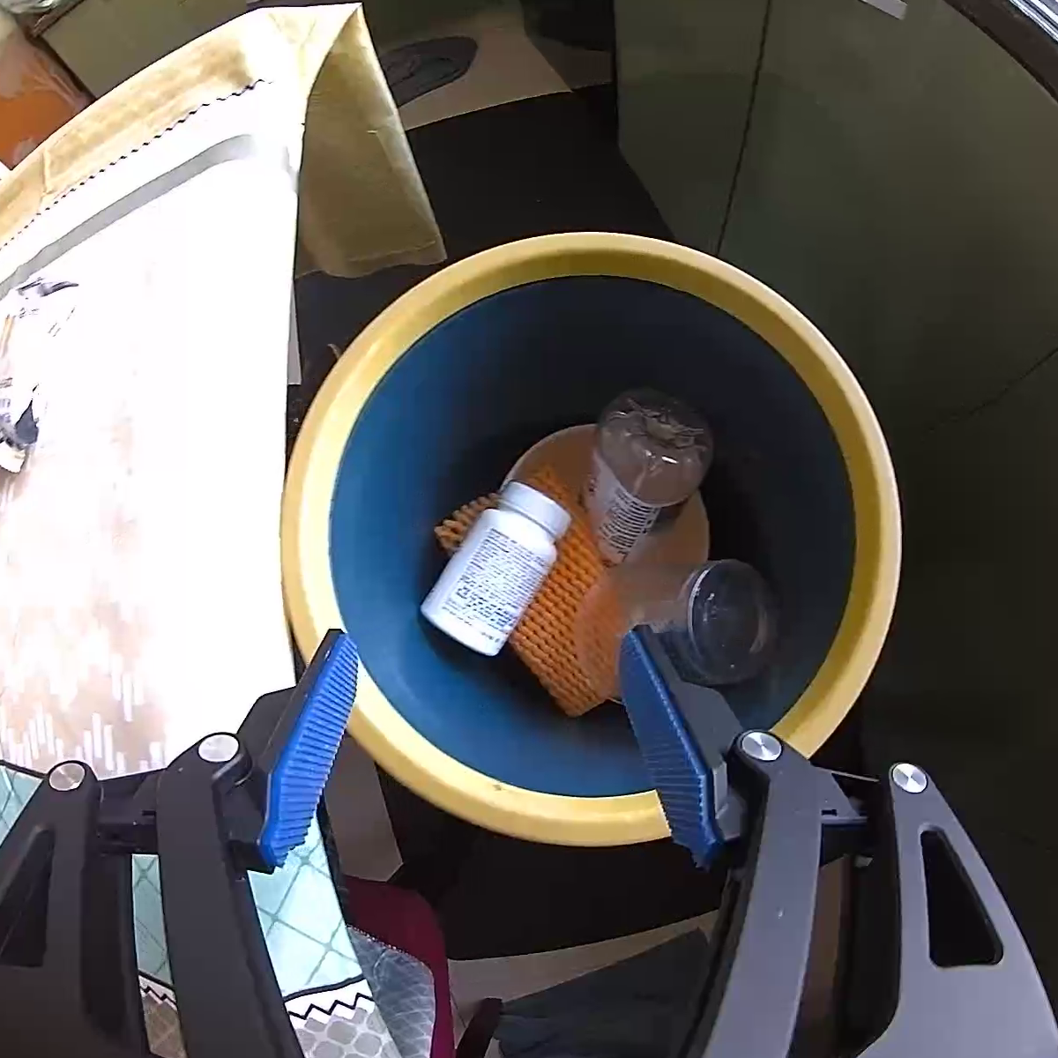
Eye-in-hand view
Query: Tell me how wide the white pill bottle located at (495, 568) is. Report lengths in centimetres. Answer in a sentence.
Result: In reality, the white pill bottle located at (495, 568) is 4.6cm wide.
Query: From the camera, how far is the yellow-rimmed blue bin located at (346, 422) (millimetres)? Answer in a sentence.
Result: The depth of the yellow-rimmed blue bin located at (346, 422) is 210mm.
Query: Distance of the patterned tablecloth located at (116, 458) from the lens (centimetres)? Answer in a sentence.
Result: In this image, the depth of the patterned tablecloth located at (116, 458) is roughly 16.9cm.
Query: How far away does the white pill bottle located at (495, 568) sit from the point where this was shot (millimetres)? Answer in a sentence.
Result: Along the camera's viewing axis, the white pill bottle located at (495, 568) is 261mm out.
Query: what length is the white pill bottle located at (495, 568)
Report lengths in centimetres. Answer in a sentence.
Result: Measured along its longest side, the white pill bottle located at (495, 568) is about 8.4cm.
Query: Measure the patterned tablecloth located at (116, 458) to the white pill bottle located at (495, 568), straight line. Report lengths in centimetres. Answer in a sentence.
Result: Measured in 3D, the distance from the patterned tablecloth located at (116, 458) to the white pill bottle located at (495, 568) is 17.6cm.
